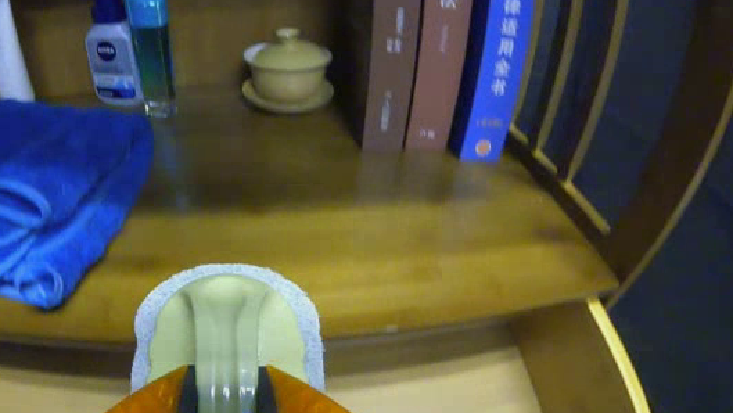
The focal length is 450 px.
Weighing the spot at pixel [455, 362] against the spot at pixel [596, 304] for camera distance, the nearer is the spot at pixel [596, 304].
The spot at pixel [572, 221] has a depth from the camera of 0.330 m.
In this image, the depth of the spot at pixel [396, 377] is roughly 0.335 m.
